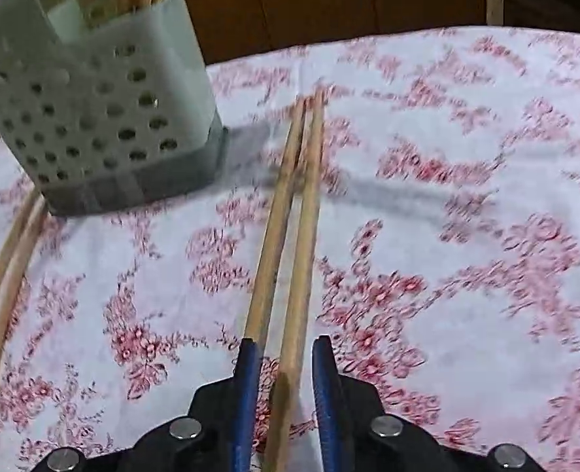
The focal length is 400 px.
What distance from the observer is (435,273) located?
0.518ft

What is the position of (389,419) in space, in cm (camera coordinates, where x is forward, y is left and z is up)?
(7.9, -2.1, -3.9)

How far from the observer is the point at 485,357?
0.424ft

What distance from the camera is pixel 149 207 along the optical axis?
0.223 meters

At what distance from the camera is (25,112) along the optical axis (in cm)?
17.7

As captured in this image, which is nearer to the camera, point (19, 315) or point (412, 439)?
point (412, 439)

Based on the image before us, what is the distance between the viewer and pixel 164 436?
0.240 ft

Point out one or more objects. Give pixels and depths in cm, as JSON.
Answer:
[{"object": "perforated holder", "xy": [104, 111], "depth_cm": 18.2}]

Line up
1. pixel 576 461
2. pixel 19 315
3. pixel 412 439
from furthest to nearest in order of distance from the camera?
1. pixel 19 315
2. pixel 576 461
3. pixel 412 439

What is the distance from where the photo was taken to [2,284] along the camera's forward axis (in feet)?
0.678

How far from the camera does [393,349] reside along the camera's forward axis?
0.459ft

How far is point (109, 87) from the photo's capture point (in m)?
0.172

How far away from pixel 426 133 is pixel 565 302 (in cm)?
12.8

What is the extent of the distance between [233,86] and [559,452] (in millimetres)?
312

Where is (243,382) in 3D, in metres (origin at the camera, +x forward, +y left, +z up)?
(0.095, 0.012, -0.036)

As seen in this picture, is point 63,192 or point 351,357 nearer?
point 351,357

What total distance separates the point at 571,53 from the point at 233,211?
335 mm

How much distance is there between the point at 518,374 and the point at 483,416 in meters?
0.021
